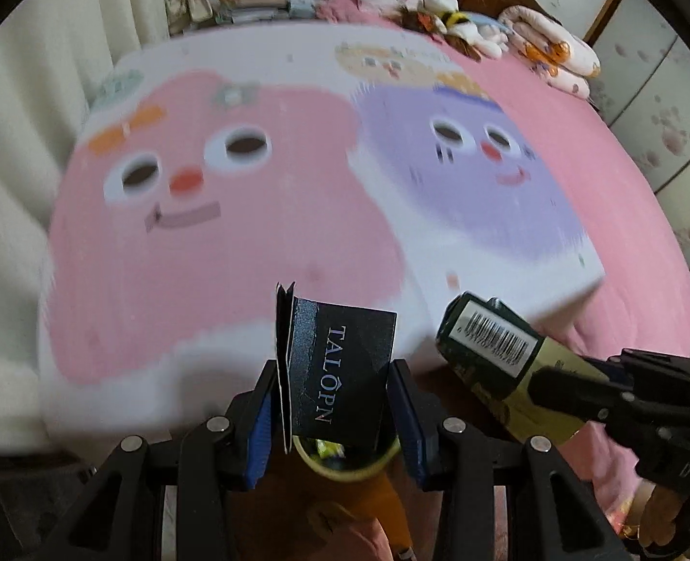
The picture puts the surface at (268,328) at a depth of 19.5 cm.
In this image, the depth of the surface at (258,267) is roughly 21.0 cm.
Between the surface at (409,46) and the surface at (303,518), the one that lies farther from the camera is the surface at (303,518).
As far as I can tell, the surface at (233,298) is 19.8 cm from the camera.
Relative to the camera, the surface at (170,159) is deeper than the surface at (368,335) by 12.6 cm.
Straight-line distance, the surface at (409,46) to the surface at (233,298): 57.6 cm.
